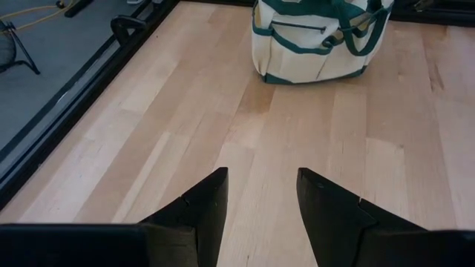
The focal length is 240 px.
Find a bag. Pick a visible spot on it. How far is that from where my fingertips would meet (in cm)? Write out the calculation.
Where the fingertips would meet: pixel (261, 177), depth ~ 11.0 cm
Bag: pixel (312, 44), depth ~ 31.5 cm
Forward = object depth - fingertip depth = 31.5 - 11.0 = 20.5 cm
Right of the fingertips ~ 8.6 cm
Down from the fingertips ~ -13.9 cm
Distance = sqrt(forward**2 + right**2 + down**2) = sqrt(20.5**2 + 8.6**2 + (-13.9)**2) = 26.2 cm
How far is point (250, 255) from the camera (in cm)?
25.5
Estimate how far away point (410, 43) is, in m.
0.437
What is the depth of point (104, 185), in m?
0.312
